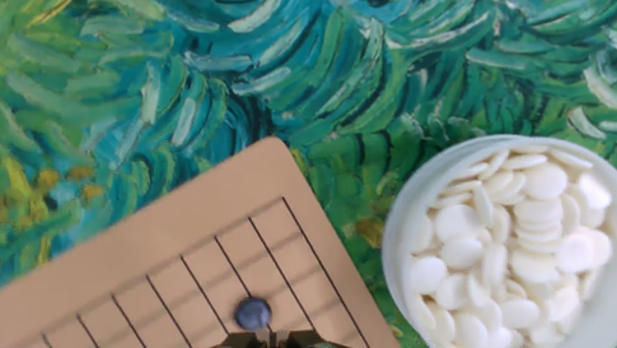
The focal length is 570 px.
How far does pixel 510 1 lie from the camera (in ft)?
1.107

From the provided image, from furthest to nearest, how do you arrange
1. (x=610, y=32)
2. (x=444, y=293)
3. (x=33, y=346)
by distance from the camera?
(x=610, y=32)
(x=33, y=346)
(x=444, y=293)

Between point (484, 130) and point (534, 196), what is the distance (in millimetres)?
58

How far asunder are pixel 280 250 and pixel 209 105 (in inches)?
3.66

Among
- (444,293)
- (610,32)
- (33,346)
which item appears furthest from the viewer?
(610,32)

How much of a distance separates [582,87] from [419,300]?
160mm

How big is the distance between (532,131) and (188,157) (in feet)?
0.657

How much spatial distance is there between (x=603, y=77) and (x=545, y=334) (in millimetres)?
153

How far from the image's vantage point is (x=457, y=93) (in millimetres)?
335

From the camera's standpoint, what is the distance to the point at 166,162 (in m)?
0.321

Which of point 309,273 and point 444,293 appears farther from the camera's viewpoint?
point 309,273

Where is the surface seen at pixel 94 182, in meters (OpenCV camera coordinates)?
(-0.120, 0.005, 0.317)

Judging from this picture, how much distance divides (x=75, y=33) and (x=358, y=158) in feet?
0.558

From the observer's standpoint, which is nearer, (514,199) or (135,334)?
(514,199)

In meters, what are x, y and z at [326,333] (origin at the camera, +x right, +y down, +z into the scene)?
(0.011, 0.095, 0.342)

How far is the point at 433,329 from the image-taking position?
30.2cm

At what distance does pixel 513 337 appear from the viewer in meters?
0.320

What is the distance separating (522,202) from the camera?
0.301m

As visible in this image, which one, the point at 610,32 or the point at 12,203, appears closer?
the point at 12,203

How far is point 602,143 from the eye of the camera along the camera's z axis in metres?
0.353

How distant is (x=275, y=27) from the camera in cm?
32.1

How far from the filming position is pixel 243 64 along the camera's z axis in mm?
320

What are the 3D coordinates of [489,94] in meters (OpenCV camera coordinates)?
(0.103, -0.045, 0.336)
